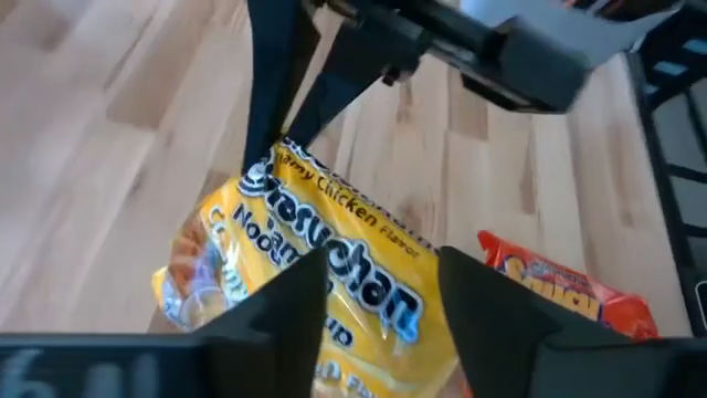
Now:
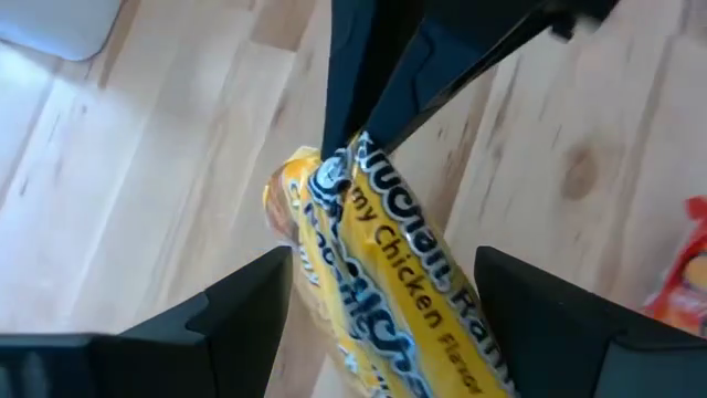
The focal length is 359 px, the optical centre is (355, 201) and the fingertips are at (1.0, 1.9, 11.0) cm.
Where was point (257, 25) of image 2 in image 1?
[114, 104]
